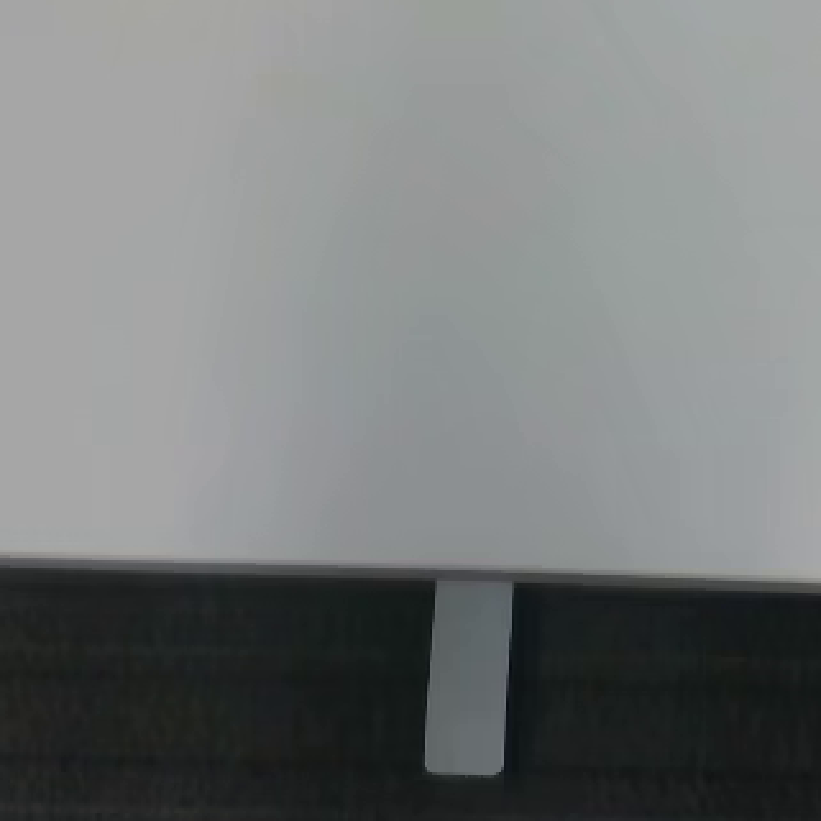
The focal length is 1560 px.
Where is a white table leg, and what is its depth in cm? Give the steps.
Location: (466, 712)
Edges: (430, 676), (507, 680)
Apparent size = √((507 − 430)² + (680 − 676)²) = 77 px
True size ≈ 6.3 cm
Distance = focal length × true size ÷ apparent size = 1560 × 6.3 ÷ 77 = 127.6 cm
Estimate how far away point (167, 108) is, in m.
0.534
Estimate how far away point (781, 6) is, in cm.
54.5
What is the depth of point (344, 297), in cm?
50.5
